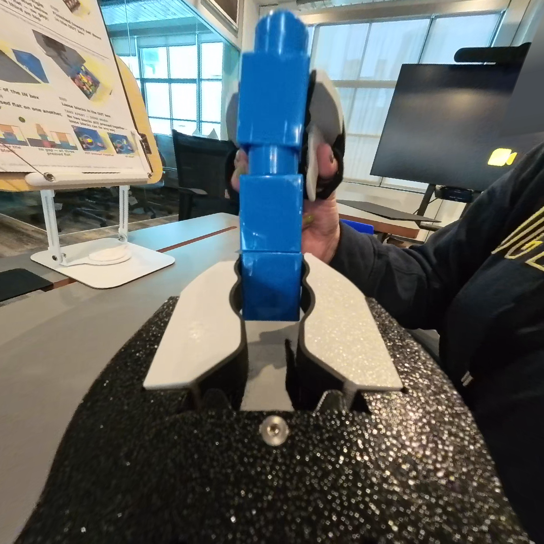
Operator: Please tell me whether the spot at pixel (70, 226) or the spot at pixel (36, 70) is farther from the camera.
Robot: the spot at pixel (70, 226)
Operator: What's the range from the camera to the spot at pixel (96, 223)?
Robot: approx. 2.63m
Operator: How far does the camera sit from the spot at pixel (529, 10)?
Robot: approx. 2.42m
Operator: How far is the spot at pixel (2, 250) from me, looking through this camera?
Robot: approx. 1.81m
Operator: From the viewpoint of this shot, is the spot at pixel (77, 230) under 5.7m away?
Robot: yes
